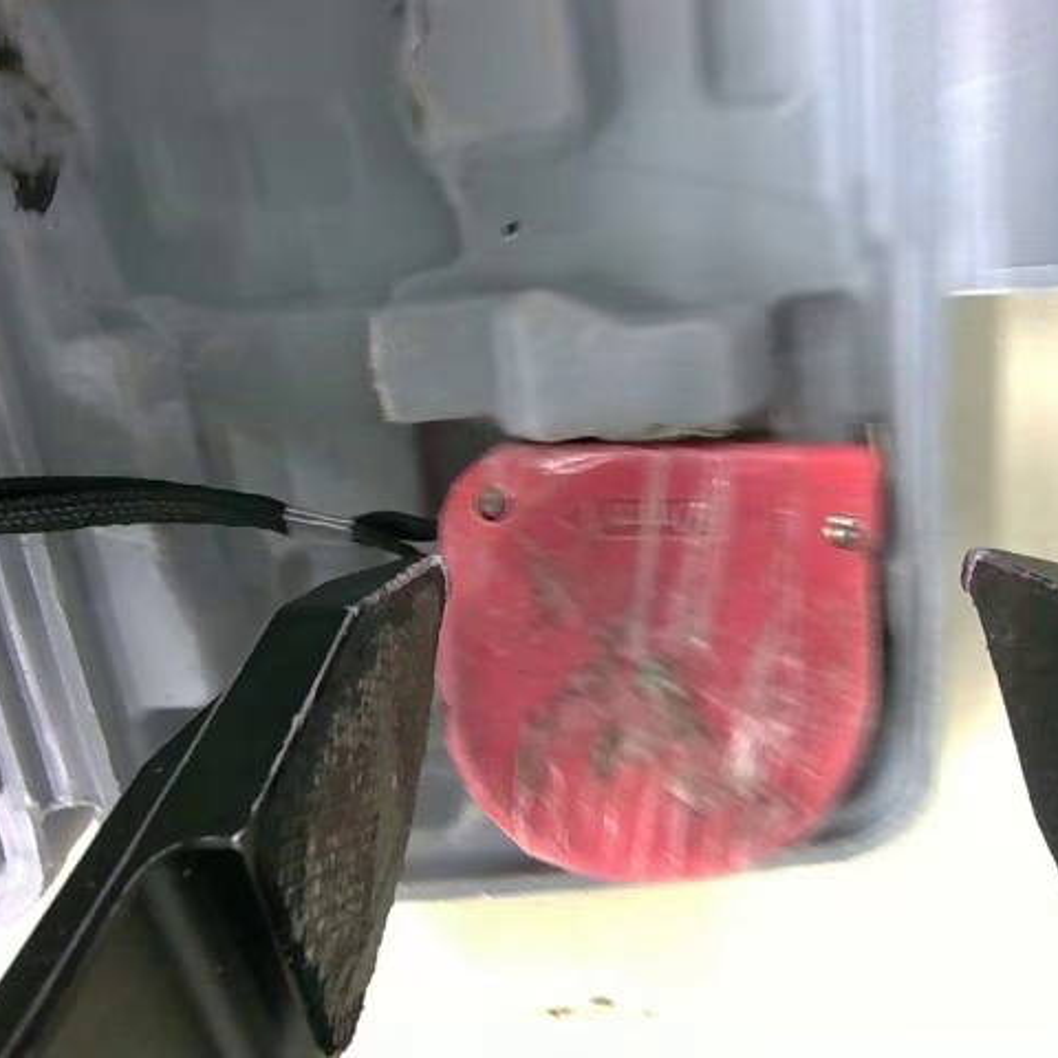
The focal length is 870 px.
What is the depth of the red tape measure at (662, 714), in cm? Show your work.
Physical span: about 5.7 cm
Endpoints: (662, 444), (662, 880)
Apparent span = 880 - 444 = 436 px
Depth = focal length * physical span / apparent span = 870 * 5.7 / 436 = 11.4 cm
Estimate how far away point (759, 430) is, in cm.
11.4
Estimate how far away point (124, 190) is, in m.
0.11
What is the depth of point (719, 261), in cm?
11.1
